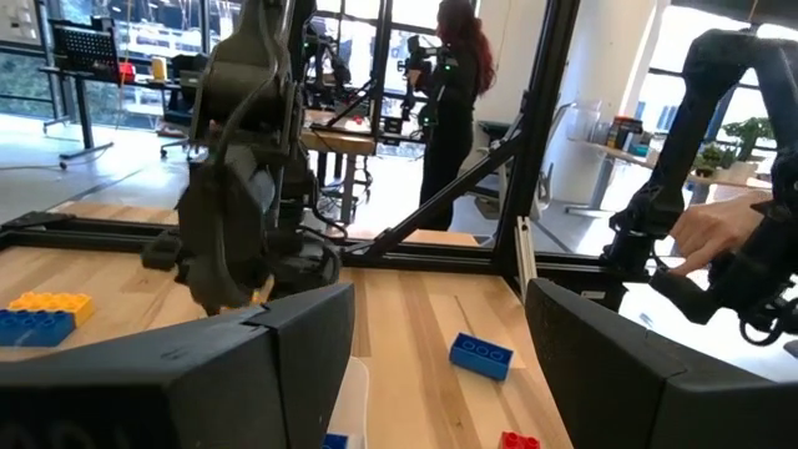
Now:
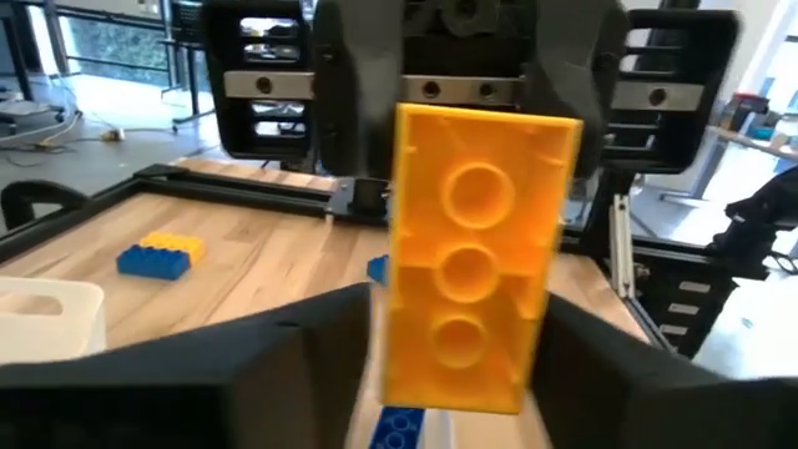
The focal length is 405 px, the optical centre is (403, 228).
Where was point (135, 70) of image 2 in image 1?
[10, 100]
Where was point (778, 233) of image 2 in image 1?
[656, 241]
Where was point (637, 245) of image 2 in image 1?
[540, 260]
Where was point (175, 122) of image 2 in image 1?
[62, 158]
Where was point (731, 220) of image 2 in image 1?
[614, 231]
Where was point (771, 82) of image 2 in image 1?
[643, 106]
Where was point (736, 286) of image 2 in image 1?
[626, 290]
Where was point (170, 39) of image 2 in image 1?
[53, 67]
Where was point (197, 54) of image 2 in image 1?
[88, 83]
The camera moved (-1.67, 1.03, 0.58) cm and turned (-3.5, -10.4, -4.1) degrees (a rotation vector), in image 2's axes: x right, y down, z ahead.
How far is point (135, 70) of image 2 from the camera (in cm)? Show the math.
Same point in image 1: (10, 100)
Lens distortion: small
Without the rotation = (10, 100) rotated by (3.5, 10.4, 4.1) degrees = (135, 70)
Disparity in x = 135 - 135 = 0 px, too small to triangulate
Depth by eye ≈ 420.5 cm
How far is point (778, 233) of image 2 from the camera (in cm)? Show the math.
Same point in image 1: (656, 241)
Lens distortion: small
Without the rotation = (656, 241) rotated by (3.5, 10.4, 4.1) degrees = (771, 240)
Disparity in x = 771 - 778 = -7 px, too small to triangulate
Depth by eye ≈ 61.2 cm
